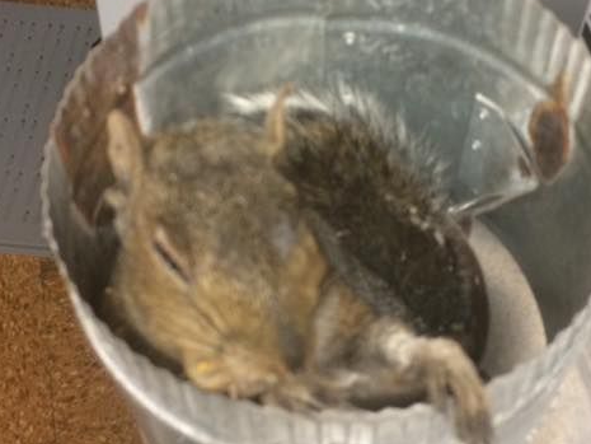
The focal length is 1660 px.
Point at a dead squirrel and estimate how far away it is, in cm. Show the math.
Pixel: (292, 262)
Edge pixels: (109, 159), (487, 403)
Size in the image = sqrt((487 - 109)**2 + (403 - 159)**2) = 450 px
Real size ~ 13.0 cm
Distance from the camera = focal length * real size / size in the image = 1660 * 13.0 / 450 = 48.0 cm
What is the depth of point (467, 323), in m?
0.52
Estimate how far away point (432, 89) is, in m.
0.55
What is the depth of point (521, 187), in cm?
53.8
